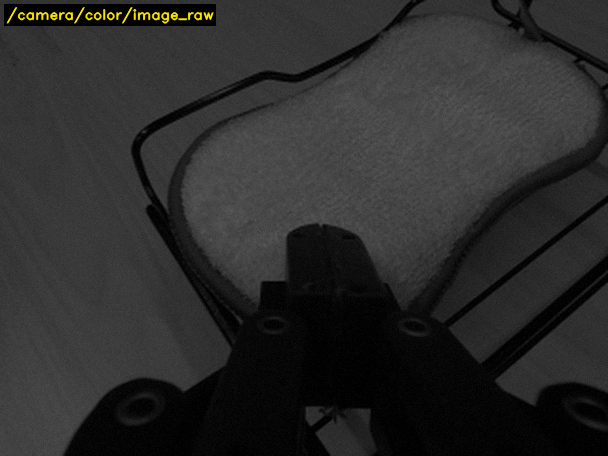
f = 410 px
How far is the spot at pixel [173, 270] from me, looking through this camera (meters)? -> 0.176 m
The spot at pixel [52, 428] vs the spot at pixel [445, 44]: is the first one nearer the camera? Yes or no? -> yes
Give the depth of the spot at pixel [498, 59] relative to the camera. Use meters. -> 0.166 m
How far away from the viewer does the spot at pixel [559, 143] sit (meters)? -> 0.148 m
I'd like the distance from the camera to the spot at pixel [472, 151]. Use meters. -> 0.146 m
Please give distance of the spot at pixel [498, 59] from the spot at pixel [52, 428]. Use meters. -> 0.218 m
